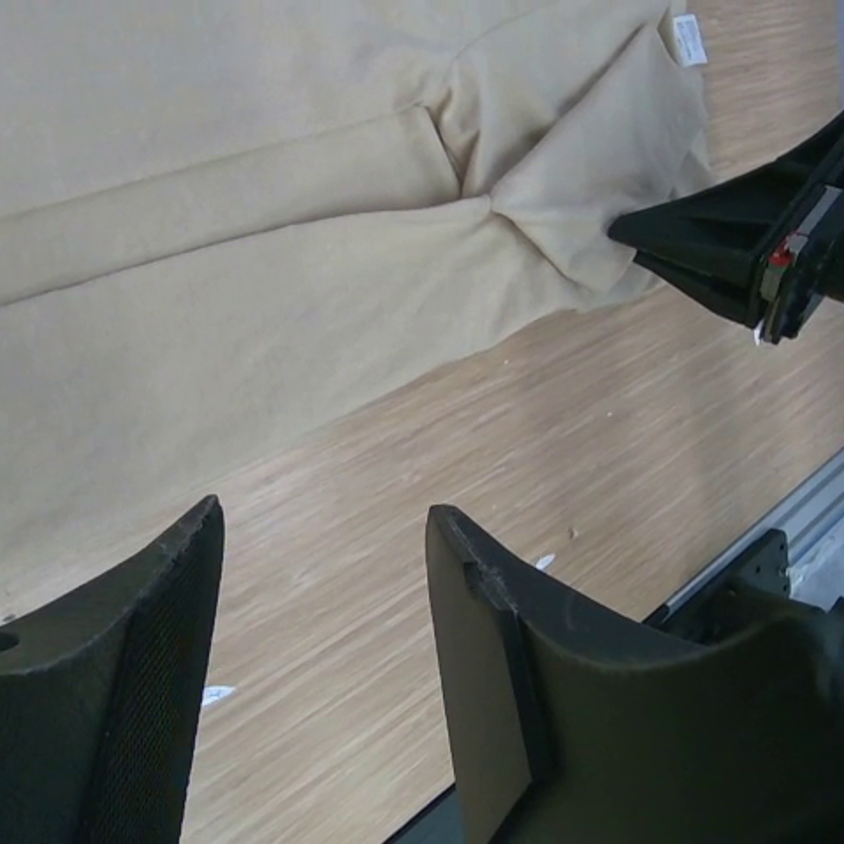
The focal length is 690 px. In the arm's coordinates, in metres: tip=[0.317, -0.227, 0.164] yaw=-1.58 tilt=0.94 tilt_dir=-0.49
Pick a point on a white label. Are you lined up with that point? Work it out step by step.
White label: at (688, 39)
Where the gripper would land if lowered straight down: (130, 448)
Error right in the picture: about 0.348 m
Error up in the picture: about 0.238 m
Picture right, in the arm's axes = (cos(yaw), sin(yaw)) = (cos(-1.58), sin(-1.58)) = (-0.009, -1.000)
Picture up, in the arm's axes = (-sin(yaw), cos(yaw)) = (1.000, -0.009)
Move = error right * picture right + error up * picture up = 0.348 * (-0.009, -1.000) + 0.238 * (1.000, -0.009) = (0.235, -0.350) m
Goal = tip + move = (0.317, -0.227) + (0.235, -0.350) = (0.552, -0.577) m
Length of the move = sqrt(0.235^2 + (-0.350)^2) = 0.422 m
Lined up (within 0.02 m)? 0.422 >= 0.02, so no
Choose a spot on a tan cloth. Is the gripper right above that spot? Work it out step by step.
Tan cloth: at (115, 245)
Where the gripper would land if lowered straight down: (130, 448)
Error right in the picture: about -0.005 m
Error up in the picture: about 0.079 m
Picture right, in the arm's axes = (cos(yaw), sin(yaw)) = (cos(-1.58), sin(-1.58)) = (-0.009, -1.000)
Picture up, in the arm's axes = (-sin(yaw), cos(yaw)) = (1.000, -0.009)
Move = error right * picture right + error up * picture up = -0.005 * (-0.009, -1.000) + 0.079 * (1.000, -0.009) = (0.079, 0.004) m
Goal = tip + move = (0.317, -0.227) + (0.079, 0.004) = (0.396, -0.223) m
Length of the move = sqrt(0.079^2 + 0.004^2) = 0.079 m
Lined up (within 0.02 m)? 0.079 >= 0.02, so no
